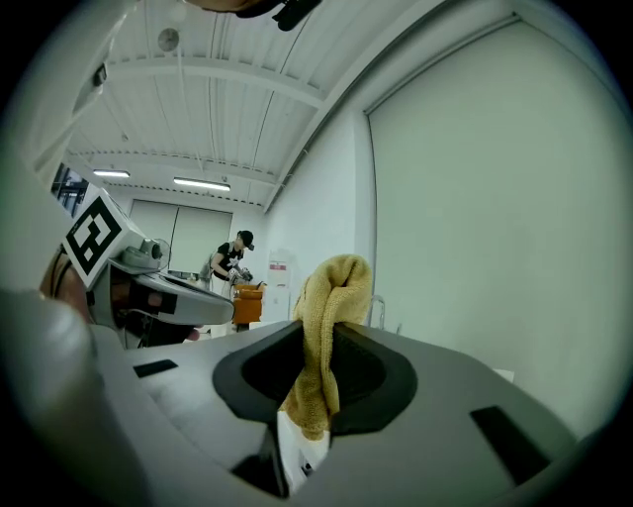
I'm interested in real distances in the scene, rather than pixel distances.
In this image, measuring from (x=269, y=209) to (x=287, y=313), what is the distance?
9.709 feet

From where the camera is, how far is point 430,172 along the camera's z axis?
597mm

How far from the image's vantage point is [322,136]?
1423mm

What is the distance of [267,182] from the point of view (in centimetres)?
252.9

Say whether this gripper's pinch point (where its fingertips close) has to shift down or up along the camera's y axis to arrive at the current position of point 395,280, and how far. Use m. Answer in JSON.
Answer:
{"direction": "down", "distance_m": 0.100}

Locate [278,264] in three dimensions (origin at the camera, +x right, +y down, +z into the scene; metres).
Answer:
(-0.448, 0.143, 1.700)

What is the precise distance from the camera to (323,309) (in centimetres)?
10.3

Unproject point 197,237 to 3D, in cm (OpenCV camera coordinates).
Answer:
(-317.9, -40.9, 334.9)

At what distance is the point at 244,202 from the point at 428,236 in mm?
4252

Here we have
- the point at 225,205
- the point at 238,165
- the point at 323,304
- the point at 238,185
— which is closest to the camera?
the point at 323,304

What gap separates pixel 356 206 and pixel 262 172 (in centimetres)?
236.9

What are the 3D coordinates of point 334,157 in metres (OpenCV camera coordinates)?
(0.152, -0.811, 1.154)

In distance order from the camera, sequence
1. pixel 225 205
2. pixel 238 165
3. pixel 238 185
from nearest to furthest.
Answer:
pixel 238 165
pixel 238 185
pixel 225 205

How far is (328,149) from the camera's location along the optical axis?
1270mm

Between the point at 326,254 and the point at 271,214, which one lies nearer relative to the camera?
the point at 326,254

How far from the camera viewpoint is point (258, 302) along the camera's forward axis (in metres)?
2.238

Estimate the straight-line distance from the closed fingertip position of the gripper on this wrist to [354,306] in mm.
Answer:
37

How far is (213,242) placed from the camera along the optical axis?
138.21 inches

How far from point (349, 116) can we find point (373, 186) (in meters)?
0.713

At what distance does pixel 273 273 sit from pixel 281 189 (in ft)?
6.153

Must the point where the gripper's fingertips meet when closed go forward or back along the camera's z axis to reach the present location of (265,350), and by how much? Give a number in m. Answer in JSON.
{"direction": "back", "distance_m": 0.038}

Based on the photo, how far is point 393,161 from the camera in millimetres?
812

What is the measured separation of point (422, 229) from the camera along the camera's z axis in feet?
2.098

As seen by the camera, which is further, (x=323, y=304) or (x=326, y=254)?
(x=326, y=254)

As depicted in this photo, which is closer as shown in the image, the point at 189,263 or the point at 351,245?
the point at 351,245

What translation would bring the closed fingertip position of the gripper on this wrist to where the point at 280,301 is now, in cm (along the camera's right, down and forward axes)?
(-41.3, 50.8, 153.6)

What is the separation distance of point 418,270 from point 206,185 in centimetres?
323.4
